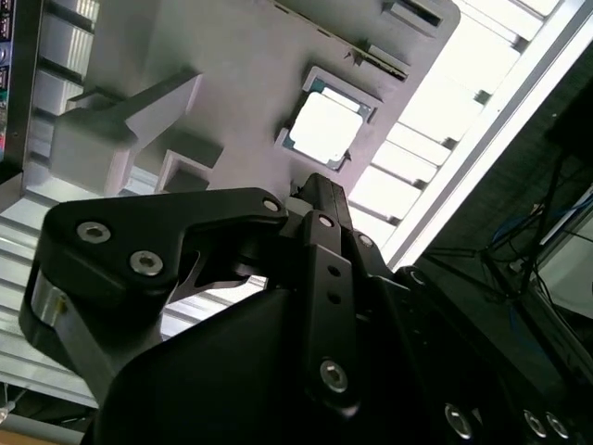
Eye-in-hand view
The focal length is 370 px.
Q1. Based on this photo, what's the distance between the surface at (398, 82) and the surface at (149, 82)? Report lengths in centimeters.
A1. That's roughly 17.5 cm.

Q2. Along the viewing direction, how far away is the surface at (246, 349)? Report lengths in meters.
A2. Somewhere near 0.070 m.

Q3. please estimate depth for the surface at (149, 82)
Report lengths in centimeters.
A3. Roughly 26.4 cm from the viewpoint.

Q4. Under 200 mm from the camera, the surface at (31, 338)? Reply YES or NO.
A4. YES

